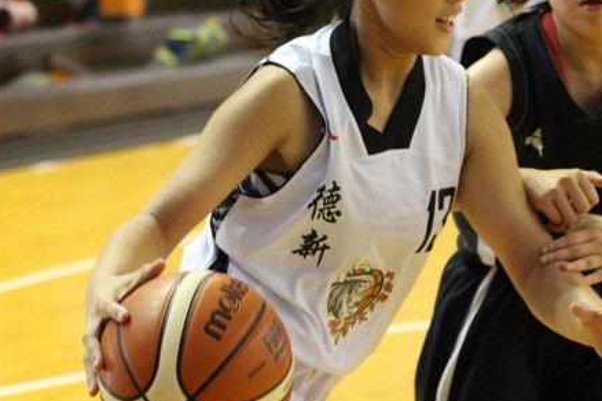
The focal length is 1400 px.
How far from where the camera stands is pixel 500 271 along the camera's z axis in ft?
9.40

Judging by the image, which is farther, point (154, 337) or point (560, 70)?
point (560, 70)

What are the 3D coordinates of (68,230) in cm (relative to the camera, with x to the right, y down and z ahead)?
(-121, 15, 736)

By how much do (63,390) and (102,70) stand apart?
6191 mm

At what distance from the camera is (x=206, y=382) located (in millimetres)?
2063

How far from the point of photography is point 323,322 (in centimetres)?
241

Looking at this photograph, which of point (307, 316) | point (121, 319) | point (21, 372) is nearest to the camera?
point (121, 319)

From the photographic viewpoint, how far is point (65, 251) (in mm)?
6881

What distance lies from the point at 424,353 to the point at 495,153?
0.58 meters

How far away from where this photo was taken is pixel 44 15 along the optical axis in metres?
10.7

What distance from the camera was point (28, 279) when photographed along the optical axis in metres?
6.40

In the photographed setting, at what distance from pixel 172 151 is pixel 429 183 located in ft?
24.7

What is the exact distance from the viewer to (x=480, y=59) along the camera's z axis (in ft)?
9.51

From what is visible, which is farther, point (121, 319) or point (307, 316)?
point (307, 316)

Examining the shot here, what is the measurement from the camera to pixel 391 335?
5.46m

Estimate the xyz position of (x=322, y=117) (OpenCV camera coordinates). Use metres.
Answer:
(0.04, -0.14, 2.36)

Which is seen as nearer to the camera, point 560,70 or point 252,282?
point 252,282

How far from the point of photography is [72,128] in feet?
32.0

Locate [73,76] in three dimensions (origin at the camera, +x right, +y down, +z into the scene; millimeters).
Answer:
(-1633, -894, 10156)

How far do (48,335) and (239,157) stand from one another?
11.4 ft

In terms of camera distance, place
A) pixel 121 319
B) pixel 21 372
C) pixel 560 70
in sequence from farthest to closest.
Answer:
pixel 21 372 > pixel 560 70 > pixel 121 319

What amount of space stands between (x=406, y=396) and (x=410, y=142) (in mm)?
2477

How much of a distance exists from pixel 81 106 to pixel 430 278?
13.7 feet
